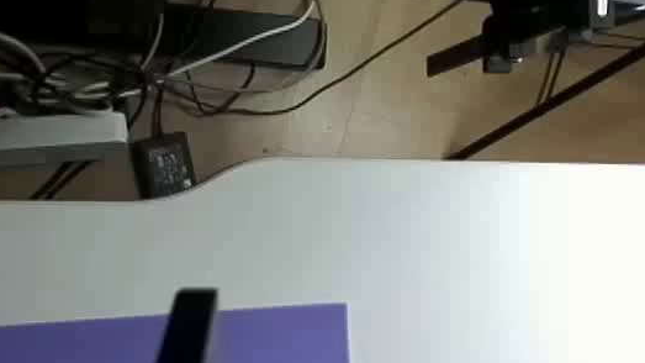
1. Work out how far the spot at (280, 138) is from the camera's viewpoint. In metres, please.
I'd estimate 1.52 m.
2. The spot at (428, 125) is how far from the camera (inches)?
That's 63 in.
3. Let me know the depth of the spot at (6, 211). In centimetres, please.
54 cm from the camera.
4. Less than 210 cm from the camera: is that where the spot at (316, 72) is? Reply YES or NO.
YES
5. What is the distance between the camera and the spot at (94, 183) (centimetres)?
I'd say 127 cm.
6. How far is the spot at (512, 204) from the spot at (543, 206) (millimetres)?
Just about 24 mm.
